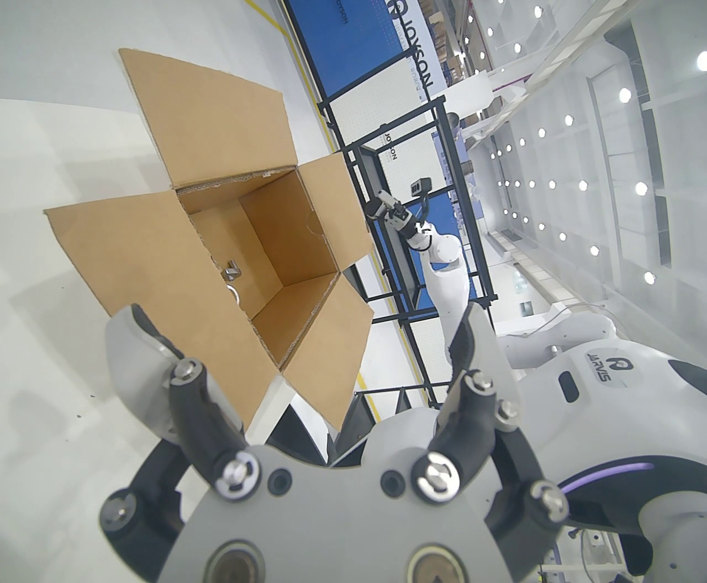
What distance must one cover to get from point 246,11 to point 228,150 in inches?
113.75

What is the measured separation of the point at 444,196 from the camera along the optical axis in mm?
2899

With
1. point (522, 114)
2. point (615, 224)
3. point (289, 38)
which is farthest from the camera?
point (522, 114)

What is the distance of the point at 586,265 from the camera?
4.39m

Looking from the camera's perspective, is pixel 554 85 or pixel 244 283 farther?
pixel 554 85

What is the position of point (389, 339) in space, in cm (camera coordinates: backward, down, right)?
(-317.8, 51.5, 61.3)

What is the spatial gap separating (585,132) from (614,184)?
91.5 centimetres

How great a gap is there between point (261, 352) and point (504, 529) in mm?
272

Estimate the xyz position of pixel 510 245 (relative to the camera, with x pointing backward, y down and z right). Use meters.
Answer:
(-5.559, -1.080, 3.689)

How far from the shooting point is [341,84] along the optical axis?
282.2cm

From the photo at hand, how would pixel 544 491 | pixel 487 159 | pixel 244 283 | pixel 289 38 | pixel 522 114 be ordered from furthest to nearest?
pixel 487 159 → pixel 522 114 → pixel 289 38 → pixel 244 283 → pixel 544 491

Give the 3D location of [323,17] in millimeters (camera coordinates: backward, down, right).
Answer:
(-2609, -2943, -154)

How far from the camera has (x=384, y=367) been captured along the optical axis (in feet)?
9.28

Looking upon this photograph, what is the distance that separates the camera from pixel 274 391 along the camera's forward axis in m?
0.54

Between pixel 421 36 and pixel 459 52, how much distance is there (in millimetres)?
2064

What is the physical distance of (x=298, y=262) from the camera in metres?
0.59

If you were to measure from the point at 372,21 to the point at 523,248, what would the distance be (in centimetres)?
497.3

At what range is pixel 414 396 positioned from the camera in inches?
124.55

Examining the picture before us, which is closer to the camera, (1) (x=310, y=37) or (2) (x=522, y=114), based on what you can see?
(1) (x=310, y=37)

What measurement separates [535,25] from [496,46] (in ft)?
2.19

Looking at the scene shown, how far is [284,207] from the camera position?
54.0cm

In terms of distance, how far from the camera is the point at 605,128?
3.31 m

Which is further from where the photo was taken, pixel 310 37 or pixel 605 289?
pixel 605 289
